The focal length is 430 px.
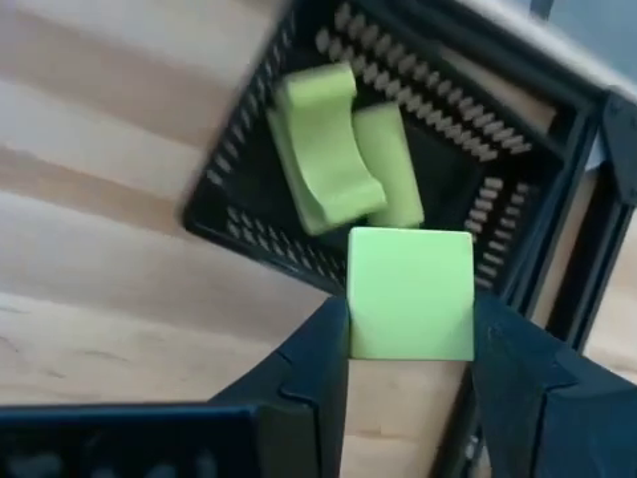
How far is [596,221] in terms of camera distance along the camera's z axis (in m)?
0.272

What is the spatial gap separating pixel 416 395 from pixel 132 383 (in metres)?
0.165

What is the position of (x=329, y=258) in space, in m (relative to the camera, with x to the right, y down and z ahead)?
(0.007, 0.010, 0.228)

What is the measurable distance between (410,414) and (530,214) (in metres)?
0.148

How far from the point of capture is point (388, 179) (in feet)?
0.691

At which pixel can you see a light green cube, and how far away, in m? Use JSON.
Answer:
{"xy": [410, 271], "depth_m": 0.099}

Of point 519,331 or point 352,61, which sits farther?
point 352,61

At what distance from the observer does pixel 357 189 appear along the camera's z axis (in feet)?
0.631

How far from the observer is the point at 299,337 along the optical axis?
0.269 ft

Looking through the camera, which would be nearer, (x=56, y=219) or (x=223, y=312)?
(x=56, y=219)

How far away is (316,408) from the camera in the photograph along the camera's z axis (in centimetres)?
6.2

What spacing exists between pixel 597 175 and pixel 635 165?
22 mm

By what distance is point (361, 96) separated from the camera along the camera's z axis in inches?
8.80

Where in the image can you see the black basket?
(250, 218)

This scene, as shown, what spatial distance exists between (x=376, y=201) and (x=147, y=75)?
0.118m

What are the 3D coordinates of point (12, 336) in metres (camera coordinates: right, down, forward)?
(-0.137, 0.044, 0.208)

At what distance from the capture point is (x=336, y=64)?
0.704 ft

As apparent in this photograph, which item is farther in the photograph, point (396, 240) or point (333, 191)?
point (333, 191)

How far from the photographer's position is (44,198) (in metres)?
0.202
